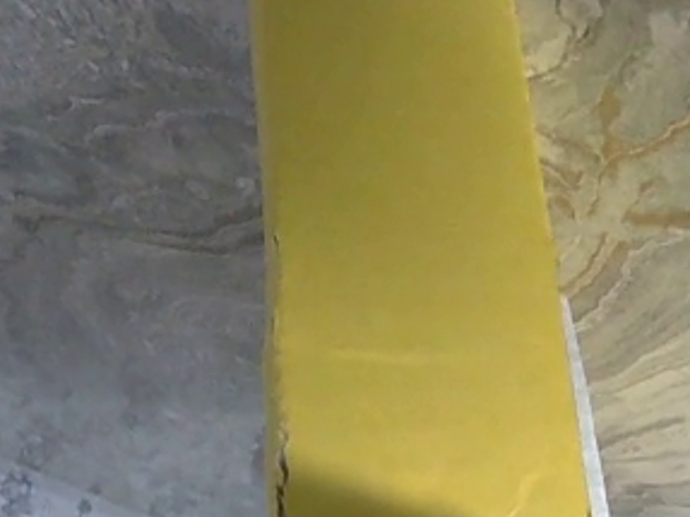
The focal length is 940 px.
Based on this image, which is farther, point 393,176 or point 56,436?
point 56,436

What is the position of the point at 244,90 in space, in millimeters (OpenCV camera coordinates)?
(-16, -28, 167)

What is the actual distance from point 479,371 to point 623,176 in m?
0.061

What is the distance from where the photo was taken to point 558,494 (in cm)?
8.8

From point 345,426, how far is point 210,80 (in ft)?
0.310

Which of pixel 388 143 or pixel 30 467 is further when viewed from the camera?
pixel 30 467

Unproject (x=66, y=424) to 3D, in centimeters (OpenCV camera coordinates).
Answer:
(-15.0, 9.1, 52.6)

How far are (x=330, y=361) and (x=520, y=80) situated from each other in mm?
42

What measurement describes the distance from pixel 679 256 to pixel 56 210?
162 mm

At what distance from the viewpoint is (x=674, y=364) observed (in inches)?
7.24

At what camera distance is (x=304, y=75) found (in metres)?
0.110

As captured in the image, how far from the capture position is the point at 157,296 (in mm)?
279

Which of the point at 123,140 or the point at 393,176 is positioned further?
the point at 123,140

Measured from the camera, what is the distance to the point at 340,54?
4.40 inches

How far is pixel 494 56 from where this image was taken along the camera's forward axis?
0.112m

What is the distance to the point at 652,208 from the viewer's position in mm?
145

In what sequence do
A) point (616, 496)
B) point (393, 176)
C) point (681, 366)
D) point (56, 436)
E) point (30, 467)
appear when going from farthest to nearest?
point (30, 467)
point (56, 436)
point (616, 496)
point (681, 366)
point (393, 176)

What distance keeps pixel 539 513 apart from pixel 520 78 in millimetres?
52

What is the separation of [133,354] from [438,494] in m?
0.267

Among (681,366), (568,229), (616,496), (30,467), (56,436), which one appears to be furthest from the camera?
(30,467)

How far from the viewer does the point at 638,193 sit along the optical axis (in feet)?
0.471

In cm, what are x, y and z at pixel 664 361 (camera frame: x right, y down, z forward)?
(6.5, 2.1, 18.5)

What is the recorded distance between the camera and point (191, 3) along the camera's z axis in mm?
153
